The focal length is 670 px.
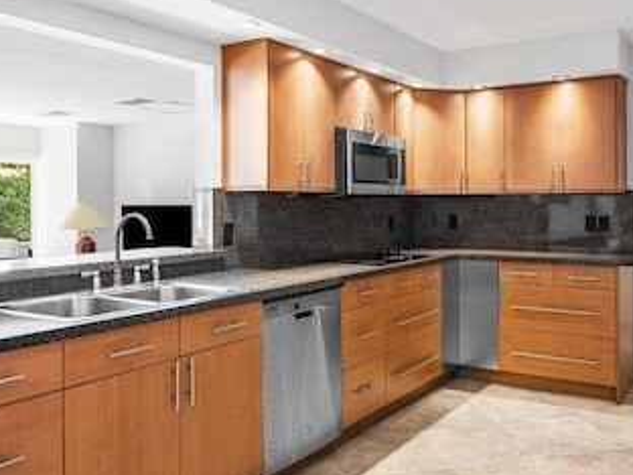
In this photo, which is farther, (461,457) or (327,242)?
(327,242)

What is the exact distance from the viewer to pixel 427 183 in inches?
200

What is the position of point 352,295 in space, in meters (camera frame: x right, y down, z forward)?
(0.20, 0.31, 3.61)

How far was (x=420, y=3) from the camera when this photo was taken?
3.82 m

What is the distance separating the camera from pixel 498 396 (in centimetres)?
437

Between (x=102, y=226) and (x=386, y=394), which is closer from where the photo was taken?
(x=386, y=394)

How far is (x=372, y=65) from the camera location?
13.9 ft

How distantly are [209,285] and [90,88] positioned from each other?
4019 millimetres

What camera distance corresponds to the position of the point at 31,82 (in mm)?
6160

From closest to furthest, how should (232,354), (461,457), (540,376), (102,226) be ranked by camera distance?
(232,354), (461,457), (540,376), (102,226)

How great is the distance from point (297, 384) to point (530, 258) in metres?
2.01

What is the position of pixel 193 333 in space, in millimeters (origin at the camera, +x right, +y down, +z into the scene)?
(-459, 361, 2600)

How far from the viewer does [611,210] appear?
15.4ft

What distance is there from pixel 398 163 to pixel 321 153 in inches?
34.8

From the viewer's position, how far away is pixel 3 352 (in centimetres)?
197

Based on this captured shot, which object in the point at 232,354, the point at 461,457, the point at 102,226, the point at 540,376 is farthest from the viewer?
the point at 102,226

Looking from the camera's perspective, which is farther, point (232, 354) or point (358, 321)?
point (358, 321)

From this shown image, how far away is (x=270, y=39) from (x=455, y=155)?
200cm

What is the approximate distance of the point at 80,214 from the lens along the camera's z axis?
303 inches

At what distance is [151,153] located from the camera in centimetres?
920

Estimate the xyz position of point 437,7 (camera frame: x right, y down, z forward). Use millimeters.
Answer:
(719, -1369, 3896)

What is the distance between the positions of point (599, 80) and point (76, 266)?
11.5 feet

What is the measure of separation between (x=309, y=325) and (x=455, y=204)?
2531 mm
